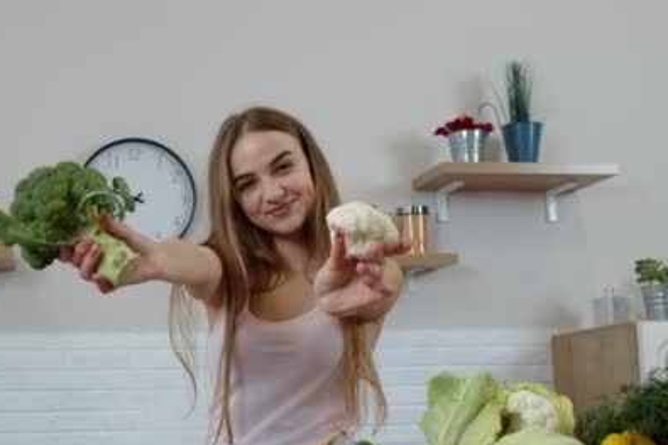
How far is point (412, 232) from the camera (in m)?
3.701
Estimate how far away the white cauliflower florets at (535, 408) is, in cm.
119.6
